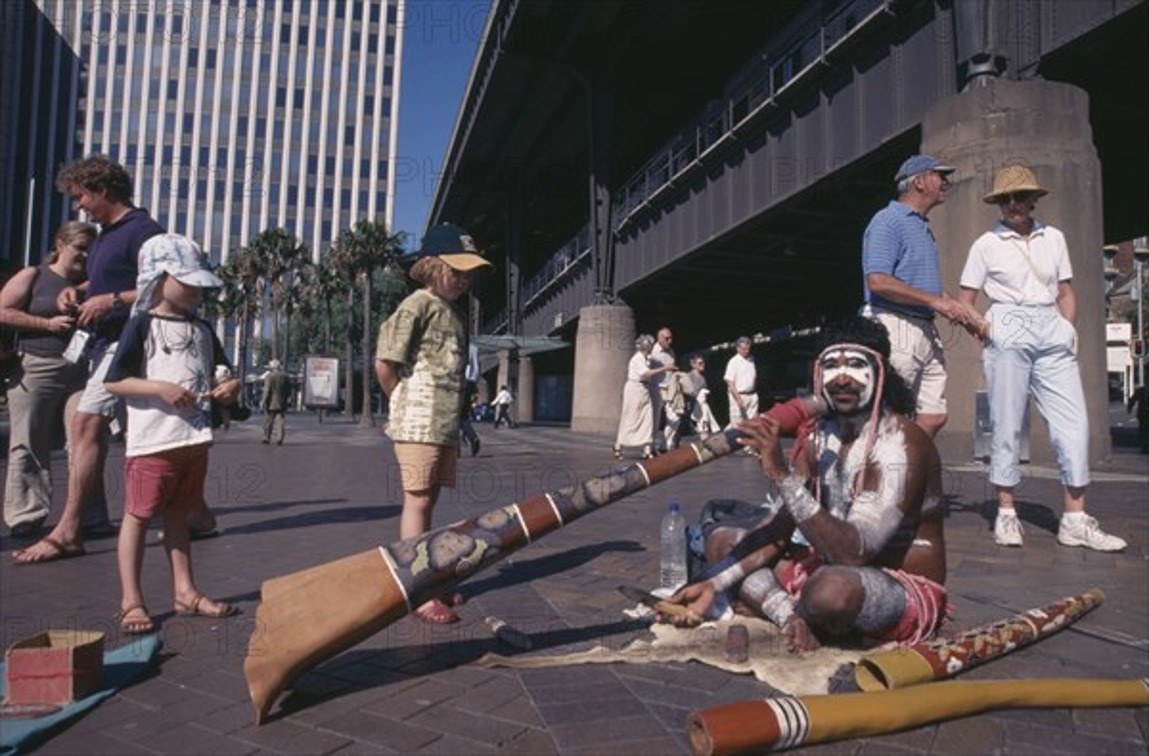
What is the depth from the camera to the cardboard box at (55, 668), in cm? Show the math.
Opposite edges: (4, 667), (103, 667)
Real size across the view ≈ 30.0 cm
Size in pixels = 103 - 4 = 99 px
Focal length ≈ 760 px
Distance from the camera = focal length * real size / size in pixels = 760 * 30.0 / 99 = 230.3 cm
